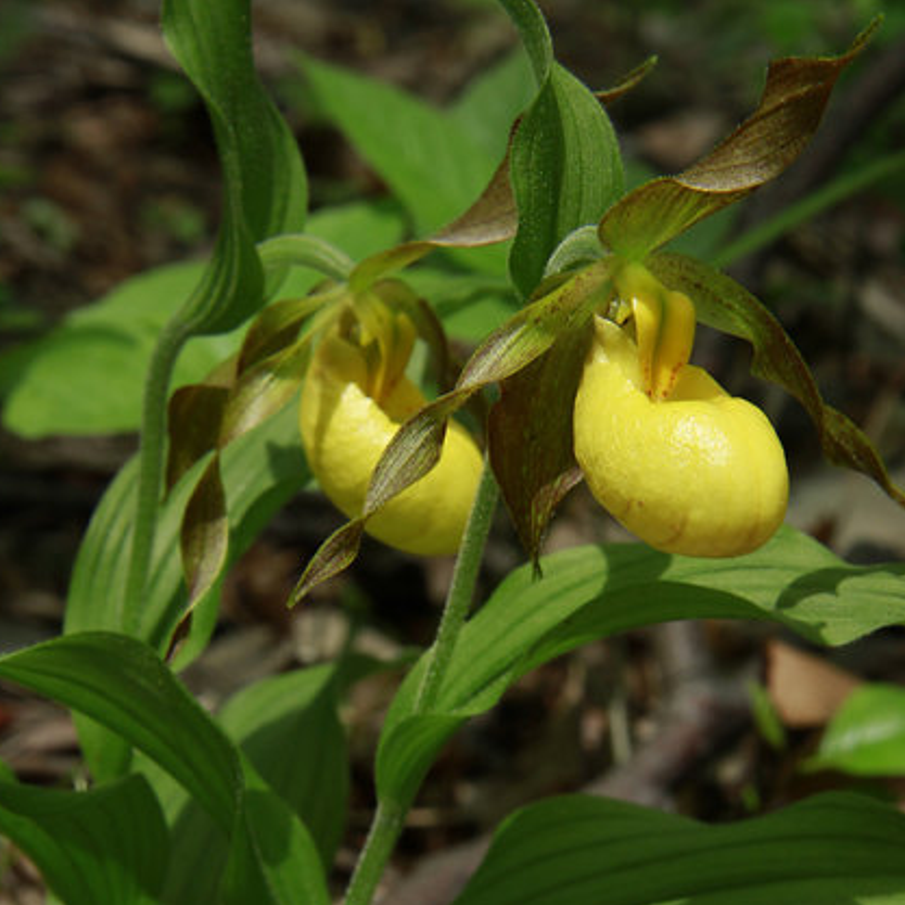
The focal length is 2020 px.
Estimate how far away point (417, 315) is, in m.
0.28
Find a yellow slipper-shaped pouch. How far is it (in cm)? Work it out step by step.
Position in the image: (676, 454)
Edges: (584, 372), (769, 537)
Span in the image = sqrt((769 - 584)**2 + (537 - 372)**2) = 248 px
Actual span ~ 2.9 cm
Distance from the camera = focal length * actual span / span in the image = 2020 * 2.9 / 248 = 23.6 cm
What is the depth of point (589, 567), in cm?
27.5
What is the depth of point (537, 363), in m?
0.25
